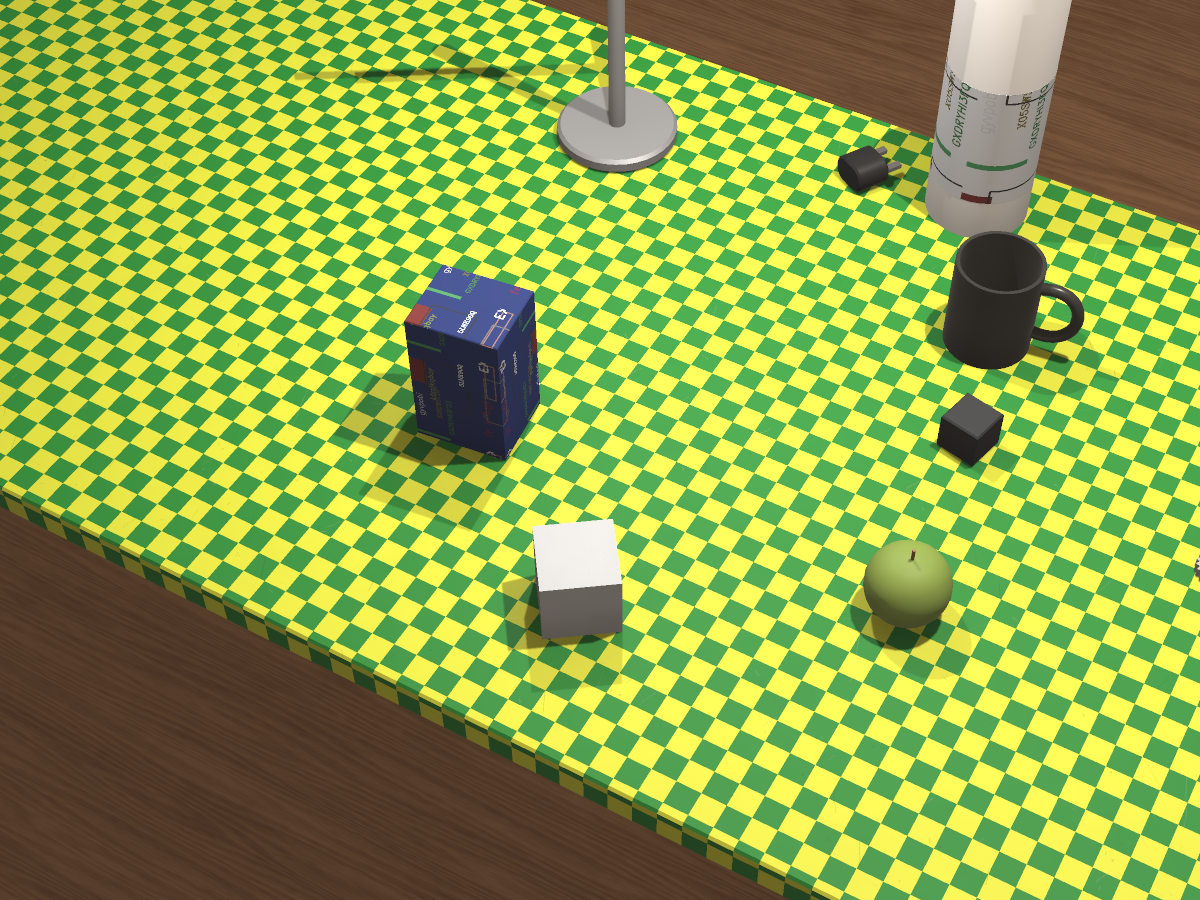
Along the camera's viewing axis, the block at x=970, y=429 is 1.46 m out.
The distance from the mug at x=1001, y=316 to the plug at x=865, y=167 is 0.23 m.
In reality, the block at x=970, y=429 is 0.05 m wide.
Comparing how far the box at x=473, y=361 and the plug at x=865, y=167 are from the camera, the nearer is the box.
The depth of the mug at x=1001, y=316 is 1.50 m.
